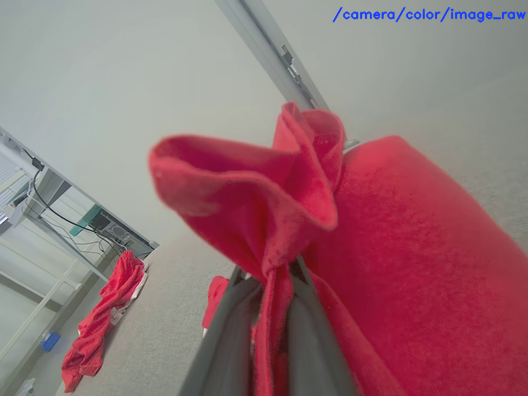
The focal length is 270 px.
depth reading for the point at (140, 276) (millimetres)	537
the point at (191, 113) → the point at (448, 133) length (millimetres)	632
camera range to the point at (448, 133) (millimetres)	261
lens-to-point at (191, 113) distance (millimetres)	746
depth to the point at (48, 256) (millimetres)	2131
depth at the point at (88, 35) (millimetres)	678
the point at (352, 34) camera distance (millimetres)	536
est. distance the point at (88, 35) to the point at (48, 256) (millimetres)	2136
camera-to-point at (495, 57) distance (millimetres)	488
